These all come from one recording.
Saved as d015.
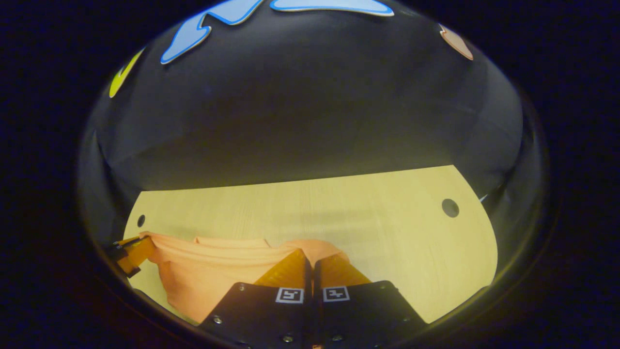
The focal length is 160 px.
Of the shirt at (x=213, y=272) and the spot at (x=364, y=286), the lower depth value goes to the spot at (x=364, y=286).
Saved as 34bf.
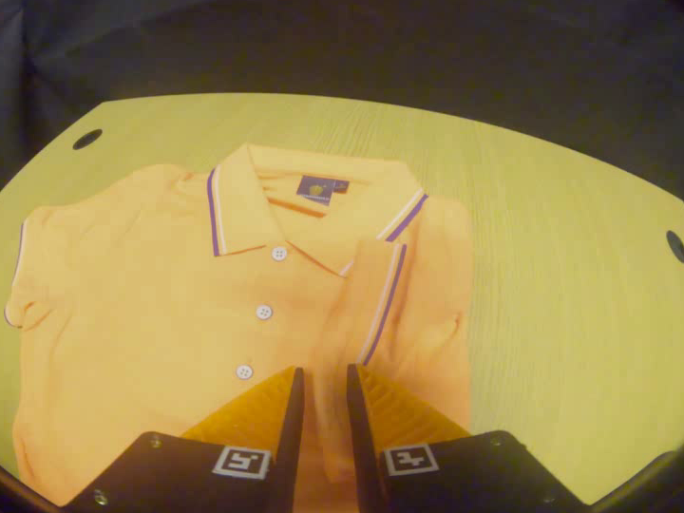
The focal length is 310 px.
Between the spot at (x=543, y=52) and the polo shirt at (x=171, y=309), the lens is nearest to the polo shirt at (x=171, y=309).
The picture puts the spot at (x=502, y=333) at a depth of 16 cm.
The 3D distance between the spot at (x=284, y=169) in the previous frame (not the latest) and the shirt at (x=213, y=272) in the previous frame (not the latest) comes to 25 cm.
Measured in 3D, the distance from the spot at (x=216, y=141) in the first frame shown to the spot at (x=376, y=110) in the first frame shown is 26 cm.
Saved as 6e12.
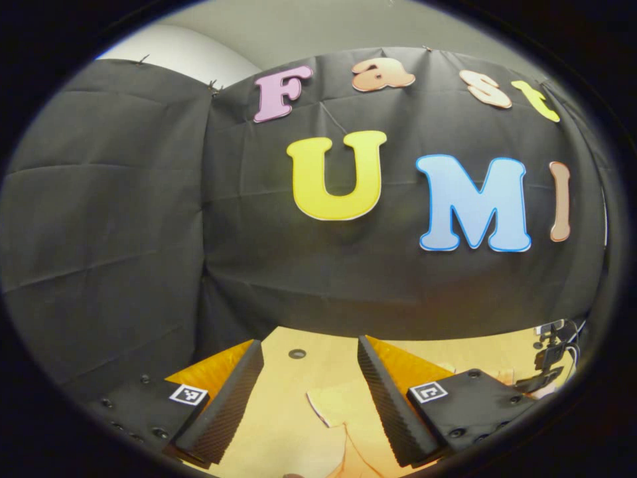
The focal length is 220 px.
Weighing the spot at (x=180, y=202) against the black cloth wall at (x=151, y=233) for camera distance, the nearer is the black cloth wall at (x=151, y=233).
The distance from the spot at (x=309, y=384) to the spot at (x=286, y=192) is 71 cm.
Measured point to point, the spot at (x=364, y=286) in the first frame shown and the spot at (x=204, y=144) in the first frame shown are 30 cm apart.
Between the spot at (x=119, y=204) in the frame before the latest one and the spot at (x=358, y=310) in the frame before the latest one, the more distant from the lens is the spot at (x=119, y=204) in the frame before the latest one.
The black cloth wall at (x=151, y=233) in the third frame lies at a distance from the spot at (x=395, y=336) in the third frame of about 103 cm.
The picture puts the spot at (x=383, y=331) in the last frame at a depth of 67 cm.
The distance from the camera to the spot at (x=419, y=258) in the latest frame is 63 cm.
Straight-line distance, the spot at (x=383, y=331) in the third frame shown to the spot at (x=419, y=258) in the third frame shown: 32 cm.
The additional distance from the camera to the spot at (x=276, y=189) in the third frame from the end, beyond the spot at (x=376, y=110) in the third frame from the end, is 12 cm.
